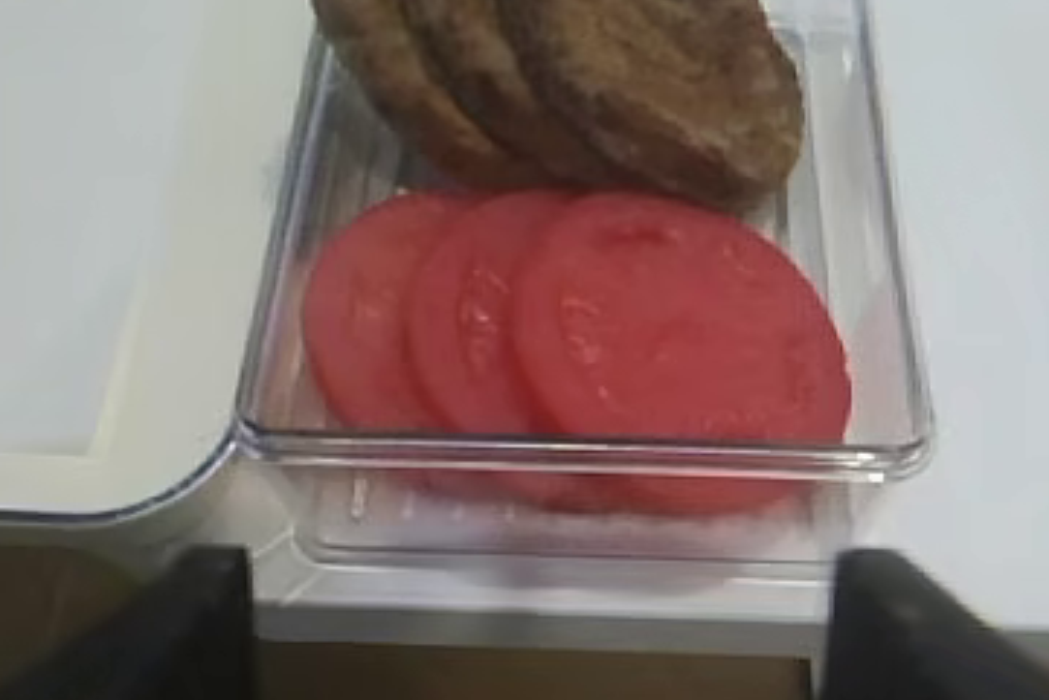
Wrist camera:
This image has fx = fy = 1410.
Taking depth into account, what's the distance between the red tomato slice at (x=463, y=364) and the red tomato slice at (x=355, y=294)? roughly 3.2 cm
